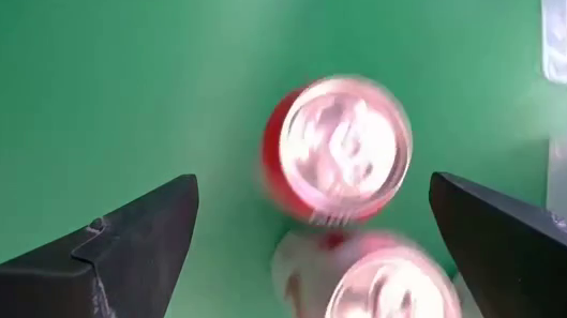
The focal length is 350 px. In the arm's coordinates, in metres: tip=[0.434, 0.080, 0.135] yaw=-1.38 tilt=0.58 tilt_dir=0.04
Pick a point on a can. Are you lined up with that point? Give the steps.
Can: pixel (357, 279)
Going straight down, the gripper lands at: (301, 198)
Error right in the picture ≈ 0.018 m
Error up in the picture ≈ -0.031 m
Picture right, in the arm's axes = (cos(yaw), sin(yaw)) = (cos(-1.38), sin(-1.38)) = (0.190, -0.982)
Picture up, in the arm's axes = (-sin(yaw), cos(yaw)) = (0.982, 0.190)
Move = error right × picture right + error up × picture up = 0.018 × (0.190, -0.982) + (-0.031) × (0.982, 0.190) = (-0.027, -0.024) m
Goal = tip + move = (0.434, 0.080) + (-0.027, -0.024) = (0.407, 0.056) m
Length of the move = √((-0.027)² + (-0.024)²) = 0.036 m
Lined up (within 0.02 m)? 0.036 ≥ 0.02, so no
